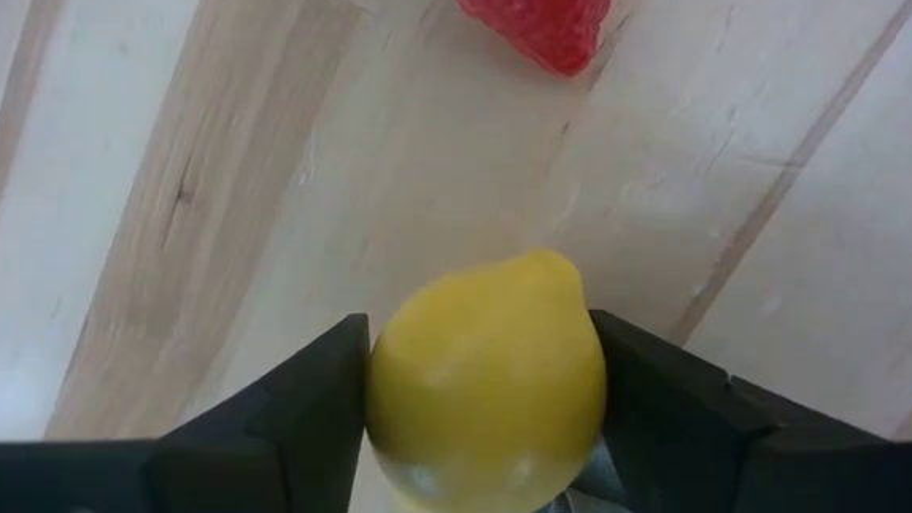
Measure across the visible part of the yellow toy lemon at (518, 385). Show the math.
True span: about 4.3 cm
Opposite edges: (367, 431), (604, 360)
Apparent span = sqrt((604 - 367)^2 + (431 - 360)^2) = 247 px
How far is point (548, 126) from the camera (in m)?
0.109
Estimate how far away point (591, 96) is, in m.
0.107
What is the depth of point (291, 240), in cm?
12.4
